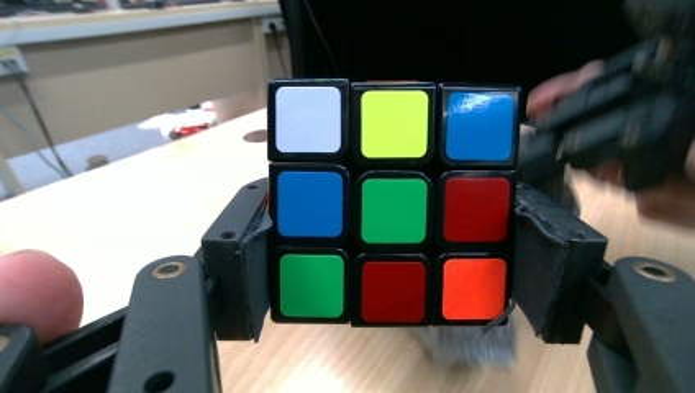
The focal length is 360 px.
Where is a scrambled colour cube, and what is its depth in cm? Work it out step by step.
Position in the image: (394, 200)
Endpoints: (269, 199), (511, 207)
Span in the image = sqrt((511 - 269)^2 + (207 - 199)^2) = 242 px
True span ≈ 6.0 cm
Depth = focal length * true span / span in the image = 360 * 6.0 / 242 = 8.9 cm
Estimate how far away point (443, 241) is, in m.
0.089
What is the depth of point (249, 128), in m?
0.519
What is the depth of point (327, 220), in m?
0.089
